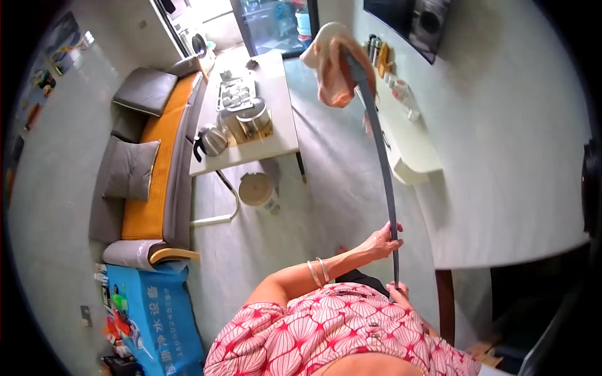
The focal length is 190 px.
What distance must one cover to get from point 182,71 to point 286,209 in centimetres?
182.6

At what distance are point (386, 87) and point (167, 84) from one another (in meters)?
2.128

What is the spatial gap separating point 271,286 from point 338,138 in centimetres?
134.5

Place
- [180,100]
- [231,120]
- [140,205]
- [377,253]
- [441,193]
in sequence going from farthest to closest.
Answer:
[180,100], [140,205], [441,193], [231,120], [377,253]

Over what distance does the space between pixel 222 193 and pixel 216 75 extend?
96.9cm

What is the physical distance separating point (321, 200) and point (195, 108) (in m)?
1.416

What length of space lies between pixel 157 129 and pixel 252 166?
98.8cm

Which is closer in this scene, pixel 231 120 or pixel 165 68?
pixel 231 120

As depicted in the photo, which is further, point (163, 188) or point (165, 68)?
point (165, 68)

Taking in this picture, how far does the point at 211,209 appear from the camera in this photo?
1.428 meters

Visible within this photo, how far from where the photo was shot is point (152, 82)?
4.940ft

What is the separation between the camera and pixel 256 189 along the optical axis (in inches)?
48.83

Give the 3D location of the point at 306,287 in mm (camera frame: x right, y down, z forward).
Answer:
(8, 199, 349)

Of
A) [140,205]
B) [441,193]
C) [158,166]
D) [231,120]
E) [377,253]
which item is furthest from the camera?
[158,166]

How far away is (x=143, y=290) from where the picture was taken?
74.1 centimetres

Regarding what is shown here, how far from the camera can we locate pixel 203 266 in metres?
1.238

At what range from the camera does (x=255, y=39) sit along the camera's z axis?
1998 millimetres

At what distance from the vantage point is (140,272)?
0.753 meters

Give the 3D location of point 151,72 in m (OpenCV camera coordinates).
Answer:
(-1.856, -1.428, 1.511)

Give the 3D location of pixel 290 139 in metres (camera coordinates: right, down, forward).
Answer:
(-0.054, -0.227, 0.887)

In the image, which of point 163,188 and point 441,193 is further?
point 163,188

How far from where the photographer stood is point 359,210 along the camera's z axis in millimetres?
1274

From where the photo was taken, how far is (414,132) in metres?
0.997
